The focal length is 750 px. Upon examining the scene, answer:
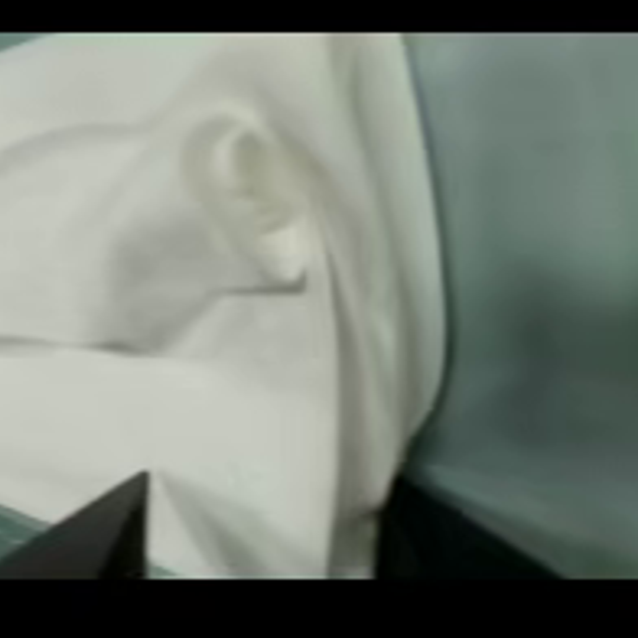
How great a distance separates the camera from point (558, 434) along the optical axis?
148 millimetres

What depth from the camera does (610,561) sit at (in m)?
0.156

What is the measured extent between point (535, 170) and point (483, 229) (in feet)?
0.047

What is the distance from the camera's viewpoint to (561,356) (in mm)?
139

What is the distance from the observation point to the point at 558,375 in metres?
0.142

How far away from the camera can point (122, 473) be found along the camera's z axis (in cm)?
21.1

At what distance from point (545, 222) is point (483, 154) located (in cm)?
1.5

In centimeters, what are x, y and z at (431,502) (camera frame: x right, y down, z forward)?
(2.7, 4.4, 17.9)

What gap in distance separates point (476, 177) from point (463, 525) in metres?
0.072

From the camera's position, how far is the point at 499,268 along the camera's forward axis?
13.6 centimetres

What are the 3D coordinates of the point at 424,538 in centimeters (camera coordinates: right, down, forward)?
(2.2, 4.6, 15.7)

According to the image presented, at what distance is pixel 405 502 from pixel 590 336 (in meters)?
0.059

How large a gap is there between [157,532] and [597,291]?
5.26 inches

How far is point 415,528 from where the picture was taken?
16.2 cm

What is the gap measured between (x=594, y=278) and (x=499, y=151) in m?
0.026

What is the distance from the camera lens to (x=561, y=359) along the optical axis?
0.139 m

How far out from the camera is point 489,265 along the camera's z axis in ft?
0.450

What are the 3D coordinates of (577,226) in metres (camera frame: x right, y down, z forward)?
(0.042, -0.015, 0.125)
